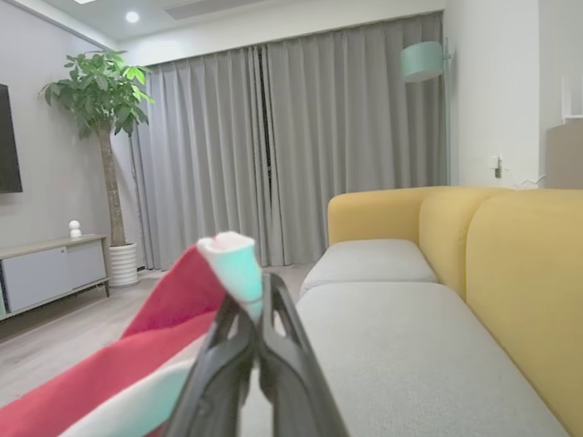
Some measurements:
Query: How far is the point at (368, 248) from where the picture was taken?
[A] 11.69m
[B] 4.00m
[C] 6.84m
[D] 2.34m
Result: [D]
Query: Depth of the point at (219, 183) minus depth of the point at (0, 107)?
[A] 0.55m
[B] 1.42m
[C] 0.88m
[D] 0.34m
Result: [B]
Query: Find the depth of the point at (208, 118).
[A] 6.54m
[B] 3.82m
[C] 11.18m
Result: [B]
Query: Of the point at (52, 327) and the point at (117, 165), which lies nearer to the camera?
[A] the point at (52, 327)
[B] the point at (117, 165)
Result: [A]
